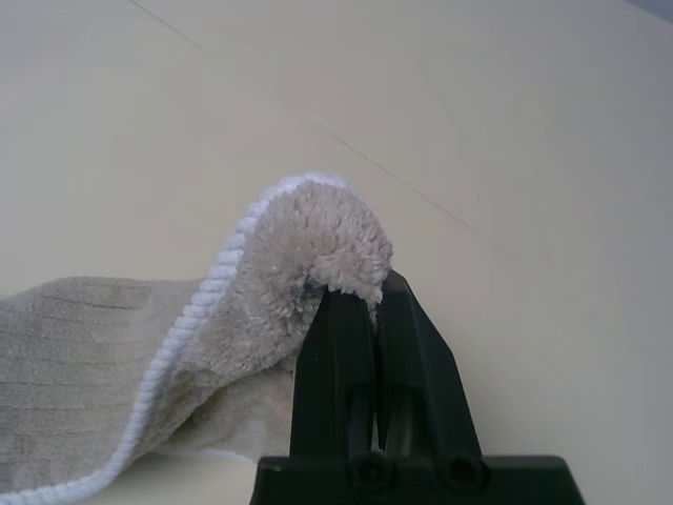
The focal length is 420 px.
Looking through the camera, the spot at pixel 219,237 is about 0.309 m away.
